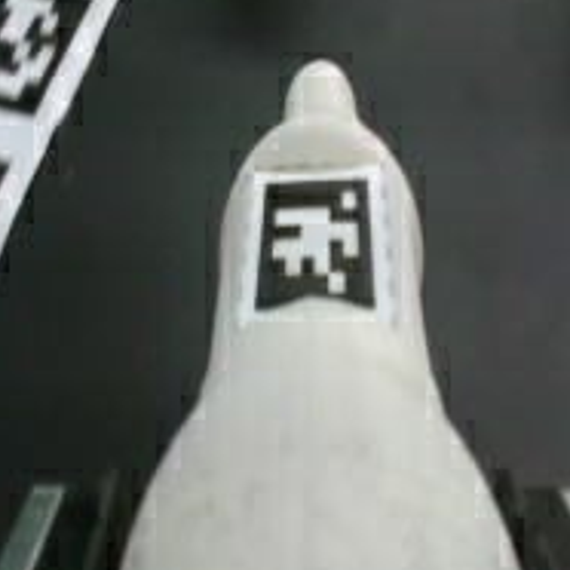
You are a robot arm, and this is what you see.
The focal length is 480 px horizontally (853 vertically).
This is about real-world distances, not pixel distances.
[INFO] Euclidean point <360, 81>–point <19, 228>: 0.130 m
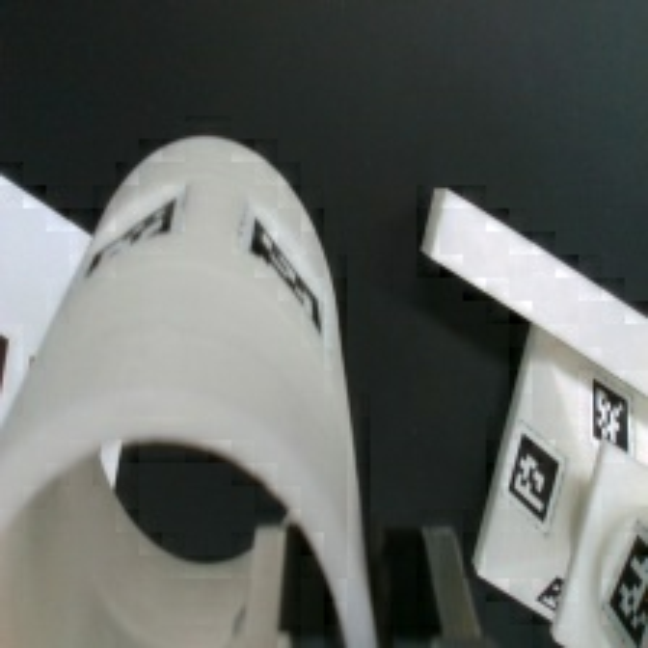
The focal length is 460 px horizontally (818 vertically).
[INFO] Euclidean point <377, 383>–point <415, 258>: 0.045 m
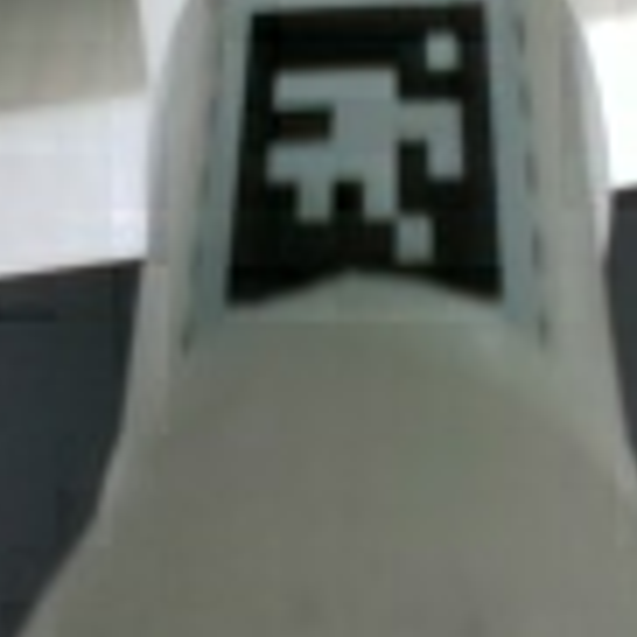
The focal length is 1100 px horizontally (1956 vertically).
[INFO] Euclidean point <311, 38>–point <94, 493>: 0.188 m
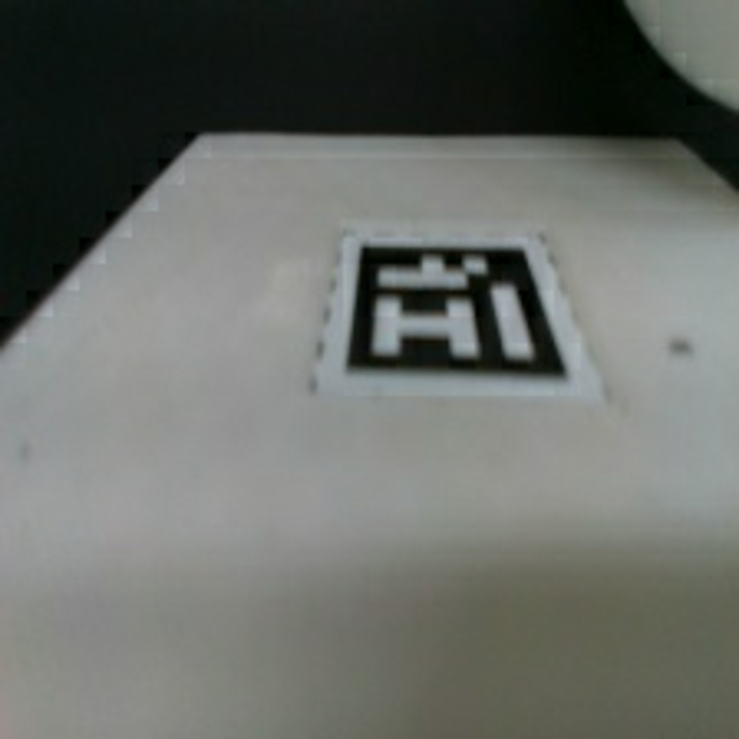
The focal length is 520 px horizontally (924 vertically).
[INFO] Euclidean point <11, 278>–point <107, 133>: 0.027 m
